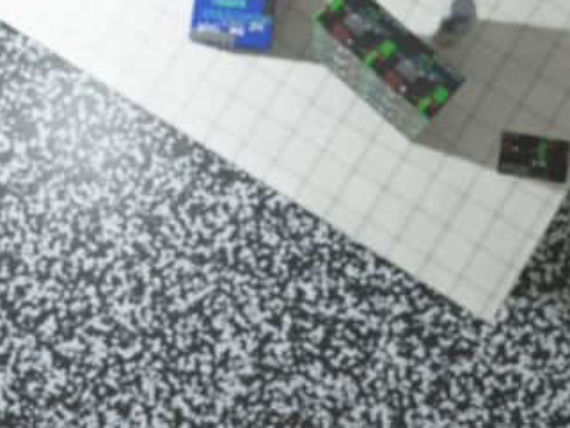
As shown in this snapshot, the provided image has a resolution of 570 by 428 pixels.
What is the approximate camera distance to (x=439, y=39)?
1350 mm

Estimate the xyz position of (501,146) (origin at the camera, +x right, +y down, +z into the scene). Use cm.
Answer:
(26.8, -8.4, 136.8)

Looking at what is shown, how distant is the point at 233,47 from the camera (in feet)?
4.508

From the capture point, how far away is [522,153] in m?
1.368

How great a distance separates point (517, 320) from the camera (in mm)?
2151

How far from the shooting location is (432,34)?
1.374 metres

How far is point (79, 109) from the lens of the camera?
218.7cm

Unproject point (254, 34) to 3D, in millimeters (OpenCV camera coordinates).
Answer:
(-37, -220, 1342)

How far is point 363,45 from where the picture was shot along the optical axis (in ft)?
3.795

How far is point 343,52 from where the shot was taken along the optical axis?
1191 mm
